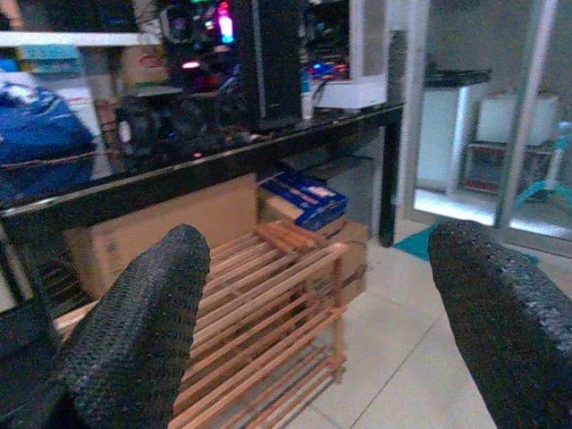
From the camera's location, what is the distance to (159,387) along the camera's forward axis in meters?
0.067

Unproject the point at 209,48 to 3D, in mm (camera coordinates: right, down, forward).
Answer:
(-244, -511, 1117)

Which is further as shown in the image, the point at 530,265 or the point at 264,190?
the point at 264,190

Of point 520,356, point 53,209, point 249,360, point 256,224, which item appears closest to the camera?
point 520,356

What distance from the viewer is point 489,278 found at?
7.4cm

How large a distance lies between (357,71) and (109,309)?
1257 millimetres

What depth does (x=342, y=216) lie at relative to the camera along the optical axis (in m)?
1.210

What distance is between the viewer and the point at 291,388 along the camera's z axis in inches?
37.91

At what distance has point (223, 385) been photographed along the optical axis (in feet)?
2.329

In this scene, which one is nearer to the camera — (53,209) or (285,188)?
(53,209)

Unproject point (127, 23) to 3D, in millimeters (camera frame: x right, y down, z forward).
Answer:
(-508, -600, 1135)

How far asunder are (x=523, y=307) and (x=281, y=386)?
996 mm

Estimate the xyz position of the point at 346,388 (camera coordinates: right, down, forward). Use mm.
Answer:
(160, 484, 999)

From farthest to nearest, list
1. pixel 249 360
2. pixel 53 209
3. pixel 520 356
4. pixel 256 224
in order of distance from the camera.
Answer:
1. pixel 256 224
2. pixel 249 360
3. pixel 53 209
4. pixel 520 356

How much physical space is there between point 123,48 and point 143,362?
1.317 metres

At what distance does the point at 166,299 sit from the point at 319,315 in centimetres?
86.2

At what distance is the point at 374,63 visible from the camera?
1.231m

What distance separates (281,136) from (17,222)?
636mm

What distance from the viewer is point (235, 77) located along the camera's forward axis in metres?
0.978

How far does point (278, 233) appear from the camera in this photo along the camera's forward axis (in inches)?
35.17

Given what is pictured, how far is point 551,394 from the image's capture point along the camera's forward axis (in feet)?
0.188

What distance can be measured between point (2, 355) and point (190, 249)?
3.609ft
